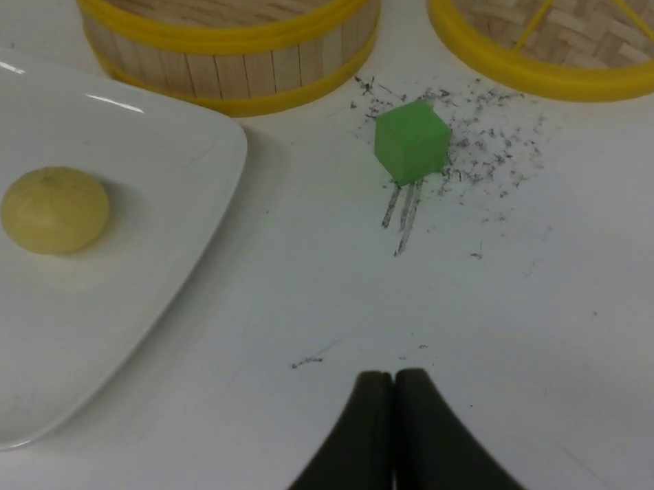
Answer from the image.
### What depth does the camera see the steamer basket at x=228, y=67 at (cm)? Reply in plain English.
By my estimate, the steamer basket at x=228, y=67 is 40.6 cm from the camera.

### Work out how far the surface at x=177, y=134 is from the camera's viewpoint. In cm, please. Reply in plain English.
The surface at x=177, y=134 appears at a camera distance of 40.8 cm.

### Which of the green block at x=410, y=139 and the surface at x=630, y=50 is at the front, depth-wise? Reply in plain English.
When the green block at x=410, y=139 and the surface at x=630, y=50 are compared by distance to the camera, the closer is the green block at x=410, y=139.

### Distance of the surface at x=363, y=58 from the lens (cm)? Reply in plain English.
The estimated depth of the surface at x=363, y=58 from the camera is 46.8 cm.

### depth from camera for the surface at x=269, y=260
In cm, please. Reply in plain English.
The surface at x=269, y=260 appears at a camera distance of 36.9 cm.

